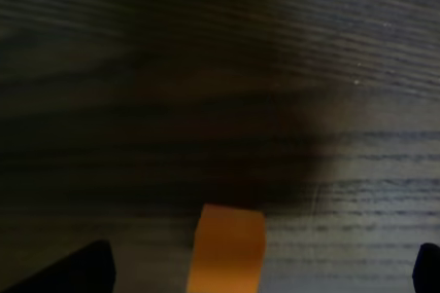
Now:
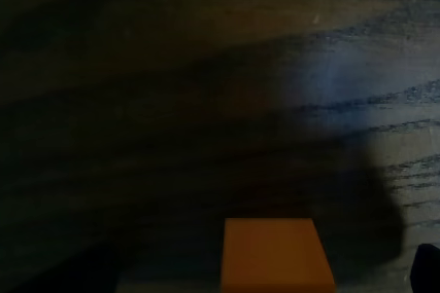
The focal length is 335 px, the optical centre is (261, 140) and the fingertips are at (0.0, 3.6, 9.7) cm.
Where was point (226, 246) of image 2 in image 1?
[202, 215]
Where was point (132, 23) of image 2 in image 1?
[165, 73]
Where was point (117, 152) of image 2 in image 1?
[141, 149]
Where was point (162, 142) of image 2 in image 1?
[170, 146]
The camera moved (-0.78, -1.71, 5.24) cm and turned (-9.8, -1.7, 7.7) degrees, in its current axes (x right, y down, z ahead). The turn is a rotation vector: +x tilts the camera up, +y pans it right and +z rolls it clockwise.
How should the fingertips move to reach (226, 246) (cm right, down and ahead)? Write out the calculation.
Same point in image 1: (202, 215)
Lens distortion: small
With the camera's turn undone = (202, 215) rotated by (9.8, 1.7, -7.7) degrees = (220, 163)
Disparity in y = 163 - 246 = -83 px
Pixels from centre = 163 - 140 = 23 px
Depth = (focal length × move down - pixels from centre × move ahead) / disparity = (335 × (-1.71) - 23 × 5.24) / (-83) = (-572.85 - 120.52) / (-83) = -693.37 / (-83) = 8.4 cm
Right of the camera = (x - centre x) × depth / focal length = (226 - 261) × 8.4 / 335 = -0.9 cm
Down from the camera = (y - centre y) × depth / focal length = (246 - 140) × 8.4 / 335 = 2.7 cm
From the fingertips = (right, down, depth) - fingertips = (-0.9, 2.7, 8.4) - (0.0, 3.6, 9.7) = (-0.9, -0.9, -1.3) cm
Between the fingers? maybe
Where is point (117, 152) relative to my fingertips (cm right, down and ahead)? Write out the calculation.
Same point in image 1: (141, 149)
Lens distortion: small
With the camera's turn undone = (141, 149) rotated by (9.8, 1.7, -7.7) degrees = (150, 107)
Disparity in y = 107 - 152 = -45 px
Pixels from centre = 107 - 140 = -33 px
Depth = (focal length × move down - pixels from centre × move ahead) / disparity = (335 × (-1.71) - (-33) × 5.24) / (-45) = (-572.85 - (-172.92)) / (-45) = -399.93 / (-45) = 8.9 cm
Right of the camera = (x - centre x) × depth / focal length = (117 - 261) × 8.9 / 335 = -3.8 cm
Down from the camera = (y - centre y) × depth / focal length = (152 - 140) × 8.9 / 335 = 0.3 cm
From the fingertips = (right, down, depth) - fingertips = (-3.8, 0.3, 8.9) - (0.0, 3.6, 9.7) = (-3.8, -3.3, -0.8) cm
Between the fingers? no
